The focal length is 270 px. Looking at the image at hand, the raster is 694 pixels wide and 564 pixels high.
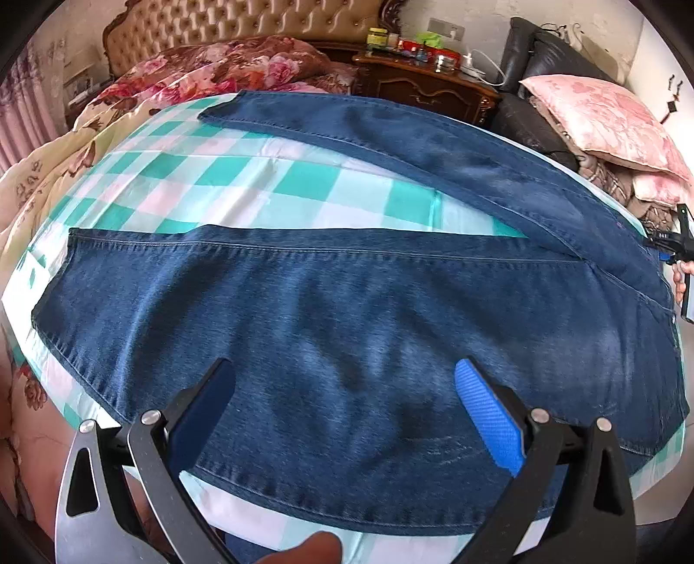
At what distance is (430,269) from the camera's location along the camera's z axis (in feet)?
0.679

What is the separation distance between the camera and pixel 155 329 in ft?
0.540

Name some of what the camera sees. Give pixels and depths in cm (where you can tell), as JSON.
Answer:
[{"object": "floral quilt", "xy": [216, 66]}, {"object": "teal checked cloth", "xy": [260, 185], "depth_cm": 26.3}, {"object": "dark nightstand", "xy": [425, 87], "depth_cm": 76.1}]

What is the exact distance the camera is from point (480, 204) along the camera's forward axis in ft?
0.812

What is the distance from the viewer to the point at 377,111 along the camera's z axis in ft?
1.183

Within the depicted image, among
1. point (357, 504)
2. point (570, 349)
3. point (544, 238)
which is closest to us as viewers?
point (357, 504)

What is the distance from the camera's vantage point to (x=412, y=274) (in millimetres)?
201

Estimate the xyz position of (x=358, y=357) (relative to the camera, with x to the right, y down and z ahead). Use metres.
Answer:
(0.009, 0.046, 0.168)

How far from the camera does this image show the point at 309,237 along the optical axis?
0.217m

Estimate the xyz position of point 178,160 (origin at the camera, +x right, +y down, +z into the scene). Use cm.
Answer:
(-23.2, -17.5, 29.3)

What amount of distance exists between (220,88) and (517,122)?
86.8cm

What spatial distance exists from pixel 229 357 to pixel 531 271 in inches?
10.58

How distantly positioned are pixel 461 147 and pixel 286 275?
29.9 centimetres

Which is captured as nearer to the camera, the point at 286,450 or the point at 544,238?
the point at 286,450

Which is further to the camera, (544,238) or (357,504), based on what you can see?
(544,238)

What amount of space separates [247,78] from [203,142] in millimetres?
487

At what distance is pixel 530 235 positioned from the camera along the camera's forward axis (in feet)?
0.748

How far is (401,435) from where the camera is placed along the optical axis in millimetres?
143
